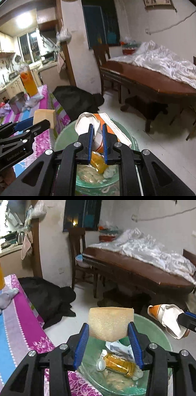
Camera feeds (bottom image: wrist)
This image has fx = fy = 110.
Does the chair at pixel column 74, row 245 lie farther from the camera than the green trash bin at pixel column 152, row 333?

yes

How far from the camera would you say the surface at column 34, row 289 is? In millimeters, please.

1180 millimeters

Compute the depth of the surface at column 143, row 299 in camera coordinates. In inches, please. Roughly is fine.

51 inches

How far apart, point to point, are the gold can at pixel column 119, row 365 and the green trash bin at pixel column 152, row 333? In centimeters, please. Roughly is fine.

14 centimeters

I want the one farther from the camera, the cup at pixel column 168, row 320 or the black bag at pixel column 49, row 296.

the black bag

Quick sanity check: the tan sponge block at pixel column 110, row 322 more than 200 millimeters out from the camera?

no

